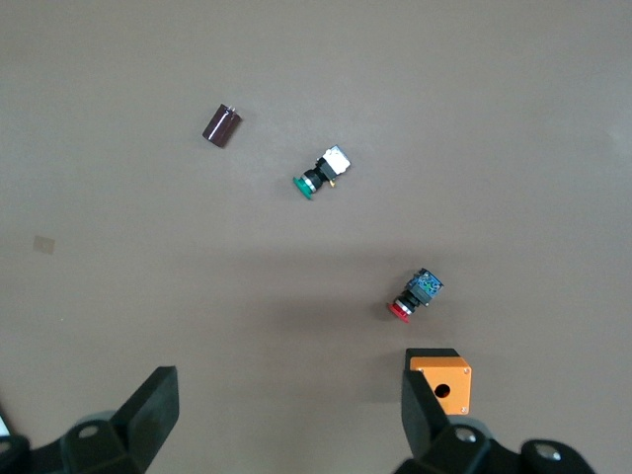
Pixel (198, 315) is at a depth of 57.5 cm.
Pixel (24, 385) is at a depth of 59.0 cm.
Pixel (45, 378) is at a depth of 58.8 cm.
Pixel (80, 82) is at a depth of 52.7 cm.
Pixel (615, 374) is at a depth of 58.8 cm.
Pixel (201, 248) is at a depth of 56.0 cm.
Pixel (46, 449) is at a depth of 10.4 cm.
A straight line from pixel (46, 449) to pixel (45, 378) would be 61.8 cm long.
